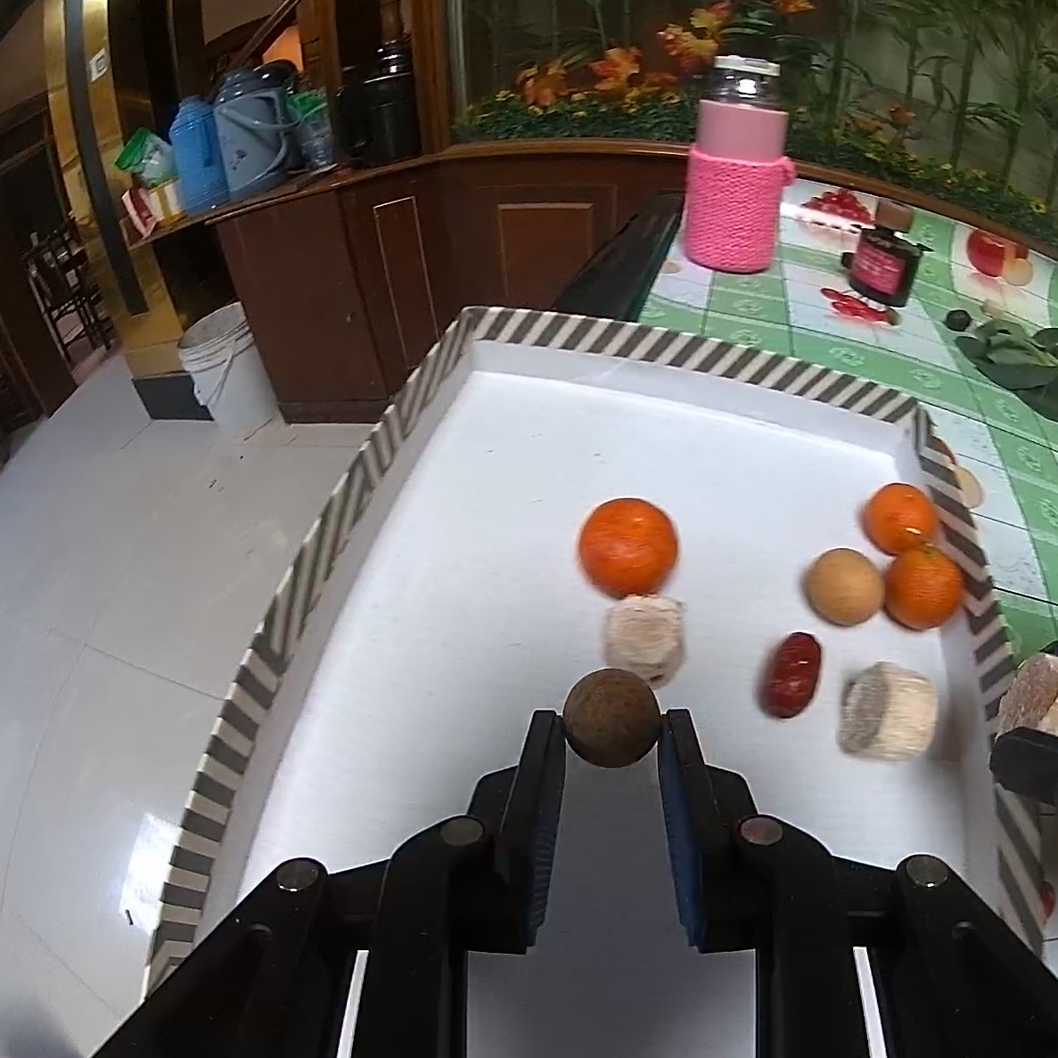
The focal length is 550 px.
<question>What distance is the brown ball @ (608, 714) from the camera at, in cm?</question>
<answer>Looks like 11.3 cm.</answer>
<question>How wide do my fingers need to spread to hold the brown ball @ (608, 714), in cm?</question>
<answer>It measures about 2.1 cm.</answer>
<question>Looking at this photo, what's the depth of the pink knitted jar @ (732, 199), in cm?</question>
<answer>Close to 33.0 cm.</answer>
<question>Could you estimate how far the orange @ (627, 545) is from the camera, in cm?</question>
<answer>16.8 cm or so.</answer>
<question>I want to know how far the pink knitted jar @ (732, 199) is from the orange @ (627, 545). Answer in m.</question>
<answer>That's roughly 0.332 m.</answer>
